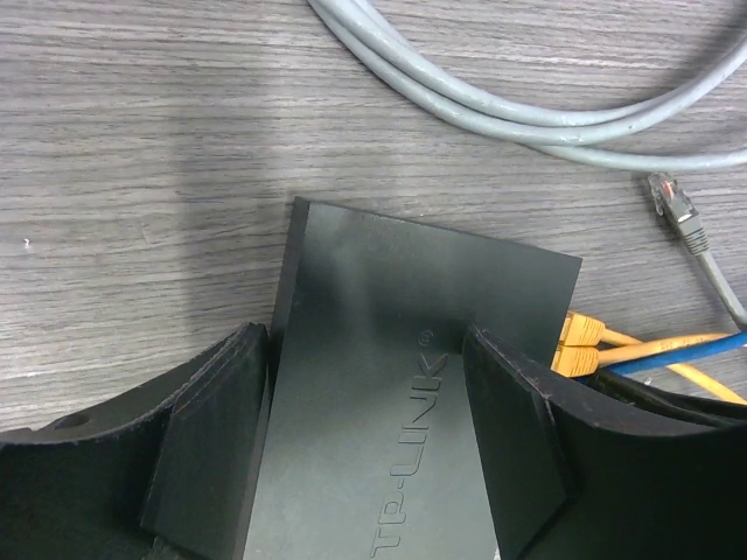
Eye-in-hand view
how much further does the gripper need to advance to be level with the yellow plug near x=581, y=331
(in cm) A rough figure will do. The yellow plug near x=581, y=331 is 2 cm ahead.
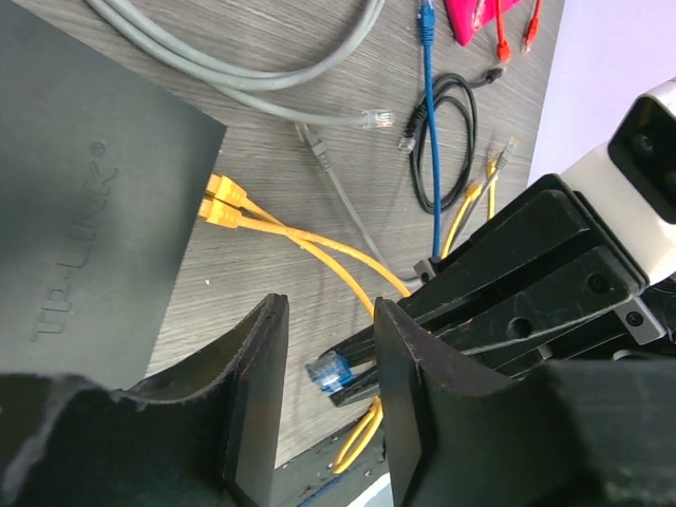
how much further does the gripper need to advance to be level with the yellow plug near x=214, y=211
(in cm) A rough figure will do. The yellow plug near x=214, y=211 is 8 cm ahead.
